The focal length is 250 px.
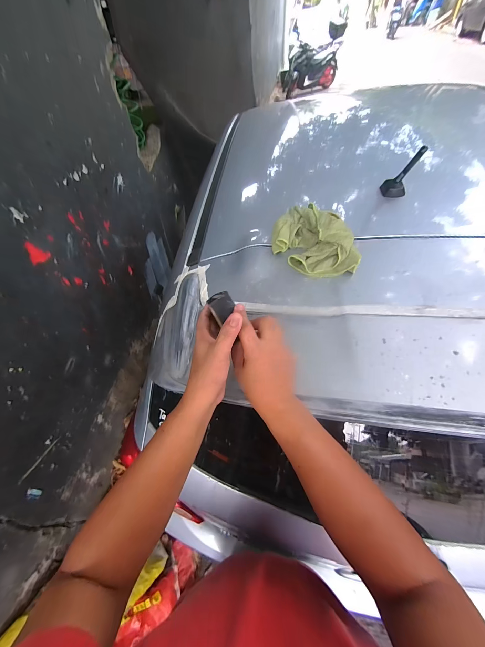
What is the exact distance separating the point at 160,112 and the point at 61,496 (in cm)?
224.3

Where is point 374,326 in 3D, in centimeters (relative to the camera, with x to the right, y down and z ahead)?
(22.8, 0.6, 43.1)

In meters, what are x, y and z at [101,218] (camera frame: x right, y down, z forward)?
(-0.682, -0.505, 1.206)

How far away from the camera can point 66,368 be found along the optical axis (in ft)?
3.596

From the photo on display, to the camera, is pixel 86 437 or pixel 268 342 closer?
pixel 268 342

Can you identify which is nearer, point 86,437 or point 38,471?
point 38,471

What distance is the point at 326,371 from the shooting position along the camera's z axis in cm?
44.8

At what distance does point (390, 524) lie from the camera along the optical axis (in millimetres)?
286

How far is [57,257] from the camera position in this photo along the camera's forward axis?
3.240 feet

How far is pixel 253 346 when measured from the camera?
33.8 centimetres

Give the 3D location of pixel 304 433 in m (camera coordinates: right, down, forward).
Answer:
(0.084, 0.148, 0.337)

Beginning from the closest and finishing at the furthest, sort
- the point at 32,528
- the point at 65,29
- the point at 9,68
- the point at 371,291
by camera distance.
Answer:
the point at 371,291
the point at 9,68
the point at 65,29
the point at 32,528

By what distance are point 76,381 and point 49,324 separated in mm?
324

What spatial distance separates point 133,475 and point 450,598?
1.176 feet

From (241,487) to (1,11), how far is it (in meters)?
1.450

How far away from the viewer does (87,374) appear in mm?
1232

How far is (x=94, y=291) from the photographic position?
1.220 meters

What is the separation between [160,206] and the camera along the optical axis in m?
1.737

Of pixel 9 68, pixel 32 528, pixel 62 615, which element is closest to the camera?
pixel 62 615

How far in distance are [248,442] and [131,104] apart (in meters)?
1.768

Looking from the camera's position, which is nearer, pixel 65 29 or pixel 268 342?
pixel 268 342

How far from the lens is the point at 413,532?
0.954 ft

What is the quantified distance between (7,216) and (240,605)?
3.624ft
